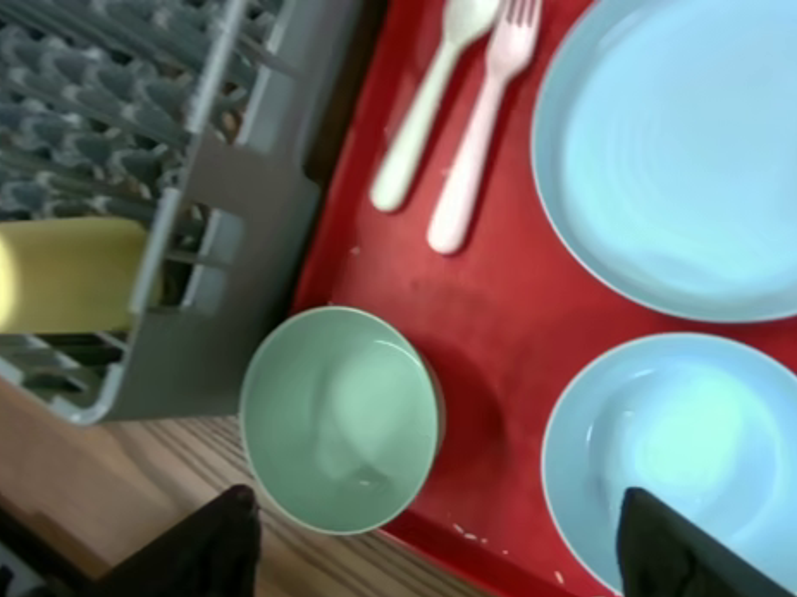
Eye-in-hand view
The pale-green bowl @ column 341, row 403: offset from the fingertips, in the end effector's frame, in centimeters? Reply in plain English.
Go 6.0 centimetres left, 12.4 centimetres down and 21.4 centimetres forward.

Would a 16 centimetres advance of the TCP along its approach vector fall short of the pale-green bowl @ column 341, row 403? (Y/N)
Y.

